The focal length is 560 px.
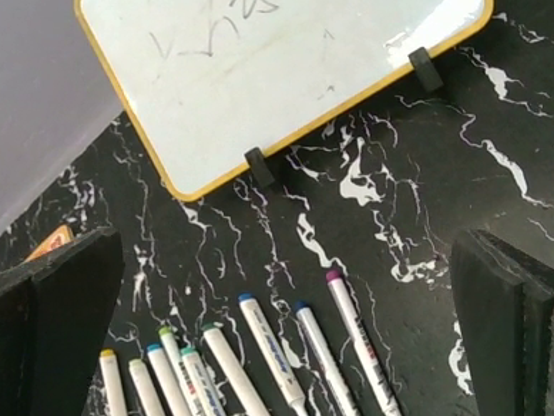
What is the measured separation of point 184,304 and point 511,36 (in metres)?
0.332

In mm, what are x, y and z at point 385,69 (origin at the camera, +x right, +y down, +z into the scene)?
(78, -100, 395)

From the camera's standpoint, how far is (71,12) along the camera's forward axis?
0.560 metres

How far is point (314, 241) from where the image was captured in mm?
425

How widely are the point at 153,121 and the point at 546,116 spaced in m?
0.308

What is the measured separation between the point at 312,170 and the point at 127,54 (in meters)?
0.186

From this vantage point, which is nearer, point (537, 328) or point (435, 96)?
point (537, 328)

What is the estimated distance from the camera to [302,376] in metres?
0.392

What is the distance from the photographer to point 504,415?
110 millimetres

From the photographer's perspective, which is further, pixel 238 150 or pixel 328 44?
pixel 238 150

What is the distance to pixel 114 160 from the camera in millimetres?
615

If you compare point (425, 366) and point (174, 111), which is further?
point (174, 111)

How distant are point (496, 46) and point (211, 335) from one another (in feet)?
0.989

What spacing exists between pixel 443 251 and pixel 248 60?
0.682 feet

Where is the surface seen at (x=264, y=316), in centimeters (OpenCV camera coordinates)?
(-0.9, 8.0, 42.3)

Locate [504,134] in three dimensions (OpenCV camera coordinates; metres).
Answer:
(0.151, -0.049, 0.361)

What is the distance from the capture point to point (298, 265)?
1.395 ft

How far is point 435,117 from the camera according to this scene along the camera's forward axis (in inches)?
15.60

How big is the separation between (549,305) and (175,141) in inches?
16.16

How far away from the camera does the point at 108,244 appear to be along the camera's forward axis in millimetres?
142

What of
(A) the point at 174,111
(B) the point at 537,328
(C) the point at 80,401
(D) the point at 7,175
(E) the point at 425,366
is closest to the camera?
(B) the point at 537,328

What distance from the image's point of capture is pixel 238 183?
1.612 ft

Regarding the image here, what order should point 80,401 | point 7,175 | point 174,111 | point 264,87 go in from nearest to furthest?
1. point 80,401
2. point 264,87
3. point 174,111
4. point 7,175
